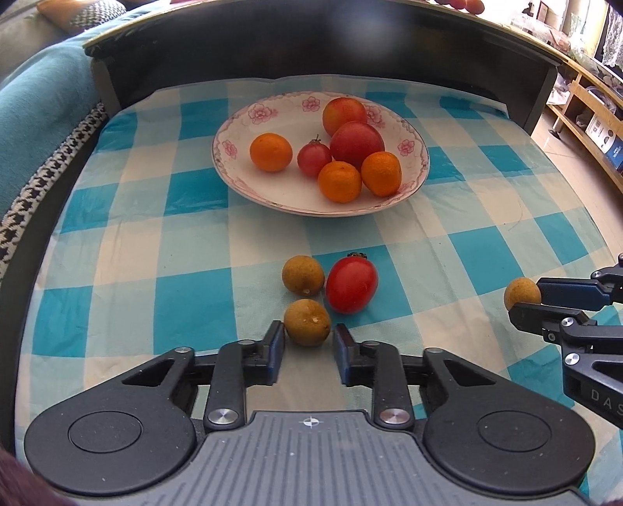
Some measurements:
How far is the cabinet at (312, 51) from where the picture was taken?
A) 10.4 inches
B) 5.0 inches
C) 2.4 inches
Answer:
A
How far is the longans at (307, 328) from me, looking through this camera?
A) 11.1 inches
B) 6.1 inches
Answer:
B
Would the loose tomato at (351, 285) be farther from the viewpoint than the spot at pixel (146, 64)?
A) No
B) Yes
Answer:
A
Estimate how far from the lens the checked tablecloth at (164, 241) is.
A) 5.5 inches
B) 8.1 inches
Answer:
B
what depth is the spot at pixel (281, 397) at
A) 3.7 inches
B) 2.3 inches
C) 9.5 inches
D) 6.0 inches
Answer:
D
what is distance of the oranges at (271, 152) to the camera
A) 56.5 inches
B) 8.7 inches
C) 16.2 inches
D) 30.3 inches
Answer:
B
Camera-wise, the spot at pixel (129, 101) or the spot at pixel (161, 430), which is closer?
A) the spot at pixel (129, 101)
B) the spot at pixel (161, 430)
Answer:
B
